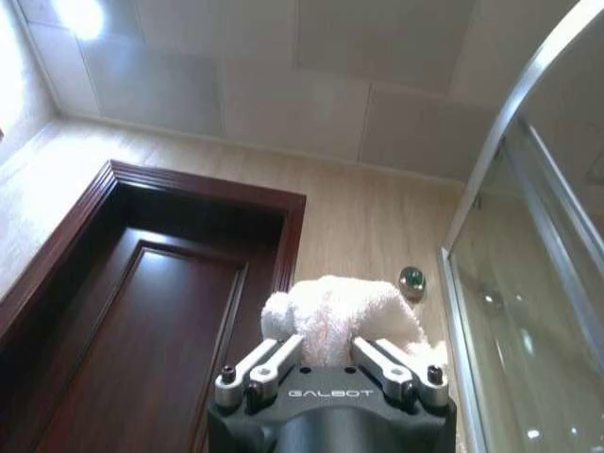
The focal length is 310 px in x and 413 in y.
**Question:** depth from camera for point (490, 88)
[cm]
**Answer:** 117.0

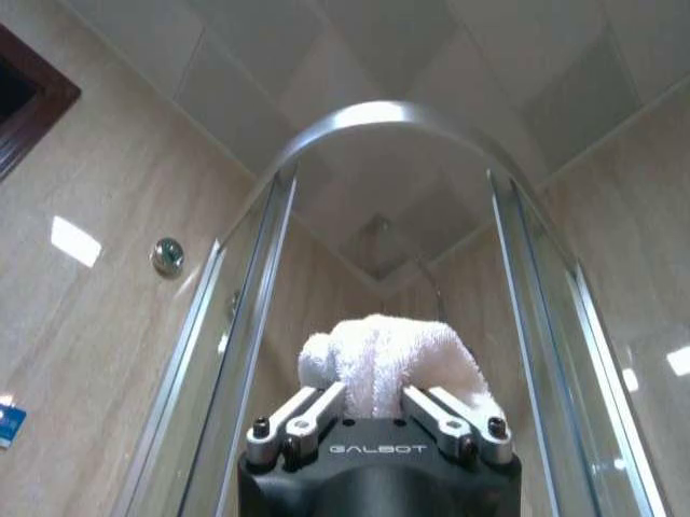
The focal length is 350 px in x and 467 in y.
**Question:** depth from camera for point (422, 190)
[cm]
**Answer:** 145.1

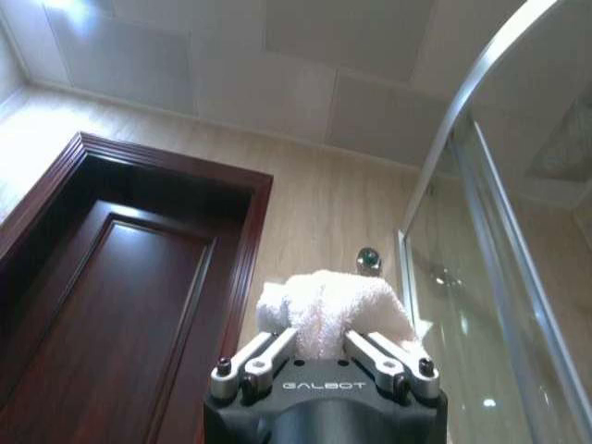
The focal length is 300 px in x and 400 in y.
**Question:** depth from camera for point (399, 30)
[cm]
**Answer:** 113.3

